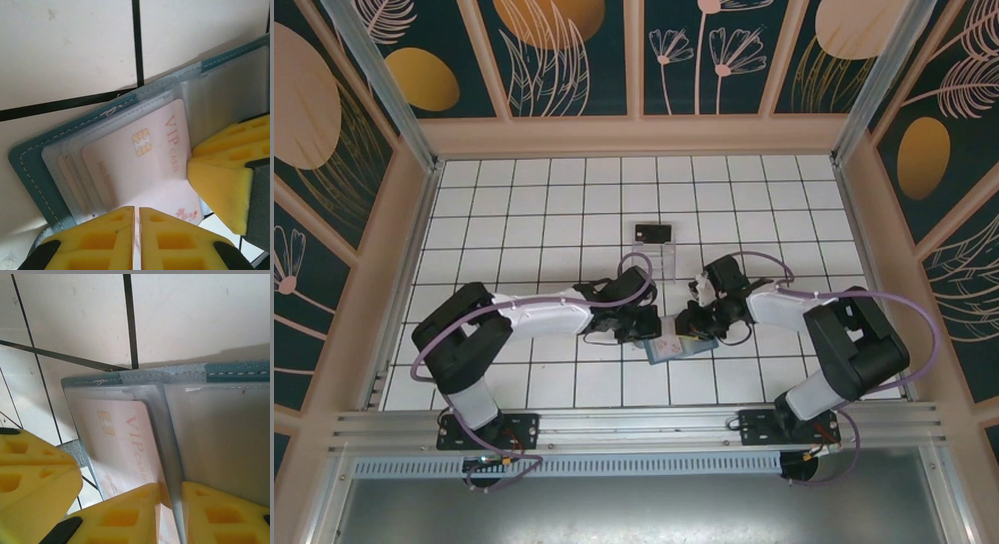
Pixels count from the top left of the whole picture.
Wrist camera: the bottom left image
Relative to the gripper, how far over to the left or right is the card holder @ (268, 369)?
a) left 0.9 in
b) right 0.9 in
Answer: b)
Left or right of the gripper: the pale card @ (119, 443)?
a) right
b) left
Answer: b)
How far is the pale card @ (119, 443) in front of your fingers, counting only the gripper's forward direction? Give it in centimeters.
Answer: 1.9 cm
